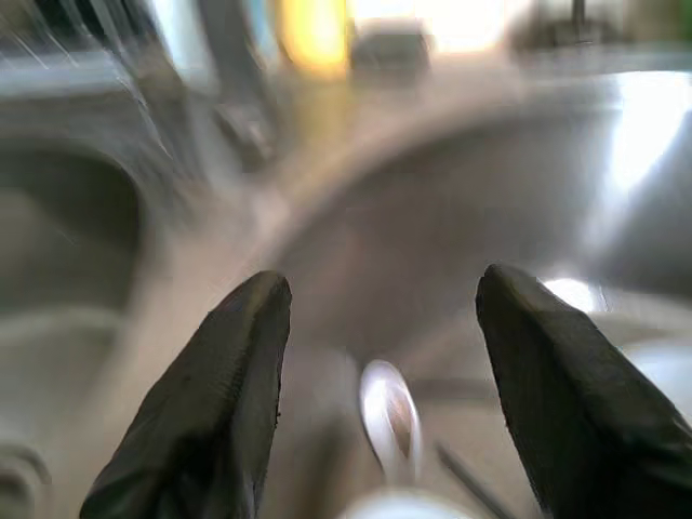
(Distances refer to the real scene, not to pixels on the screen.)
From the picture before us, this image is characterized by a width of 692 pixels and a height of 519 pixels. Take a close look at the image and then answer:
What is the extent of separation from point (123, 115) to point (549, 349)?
0.959 ft

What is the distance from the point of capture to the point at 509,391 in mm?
82

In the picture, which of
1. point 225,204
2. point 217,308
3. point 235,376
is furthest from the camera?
point 225,204

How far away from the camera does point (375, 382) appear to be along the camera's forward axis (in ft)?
0.759

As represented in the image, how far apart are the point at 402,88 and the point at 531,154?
9.3 cm

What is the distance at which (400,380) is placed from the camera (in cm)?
24.2

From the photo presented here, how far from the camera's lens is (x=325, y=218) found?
7.44 inches

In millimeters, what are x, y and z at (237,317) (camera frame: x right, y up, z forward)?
(-18, -11, 76)

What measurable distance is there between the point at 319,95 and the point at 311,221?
129 millimetres

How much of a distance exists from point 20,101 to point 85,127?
0.171 feet

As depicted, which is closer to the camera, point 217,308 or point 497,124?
point 217,308

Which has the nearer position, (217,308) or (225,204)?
(217,308)

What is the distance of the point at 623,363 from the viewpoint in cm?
6.2

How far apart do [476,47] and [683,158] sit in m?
0.149

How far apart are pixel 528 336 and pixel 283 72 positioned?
0.251m

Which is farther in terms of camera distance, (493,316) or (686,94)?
(686,94)

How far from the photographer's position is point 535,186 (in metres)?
0.248

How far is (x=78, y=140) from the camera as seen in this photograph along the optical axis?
26.2cm

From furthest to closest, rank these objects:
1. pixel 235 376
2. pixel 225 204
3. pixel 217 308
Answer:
pixel 225 204 > pixel 217 308 > pixel 235 376

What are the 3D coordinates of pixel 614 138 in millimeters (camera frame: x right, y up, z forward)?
(149, 62, 238)

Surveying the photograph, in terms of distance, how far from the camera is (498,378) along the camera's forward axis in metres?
0.090

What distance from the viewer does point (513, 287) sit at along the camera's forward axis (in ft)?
0.274

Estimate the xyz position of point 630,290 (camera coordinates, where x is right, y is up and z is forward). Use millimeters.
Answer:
(184, -25, 276)
